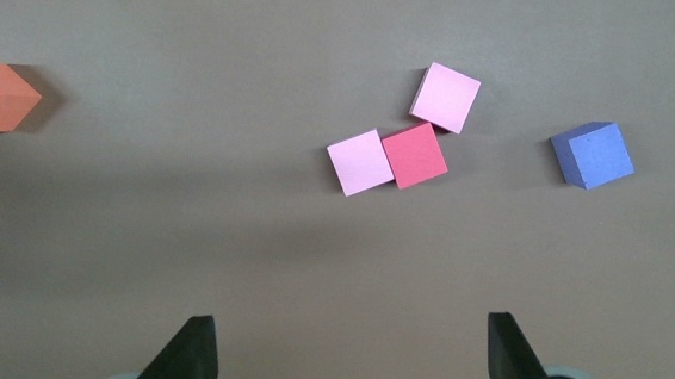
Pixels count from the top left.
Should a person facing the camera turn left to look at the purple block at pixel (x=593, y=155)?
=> Yes.
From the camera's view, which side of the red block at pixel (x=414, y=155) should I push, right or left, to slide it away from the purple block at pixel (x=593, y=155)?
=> Right.
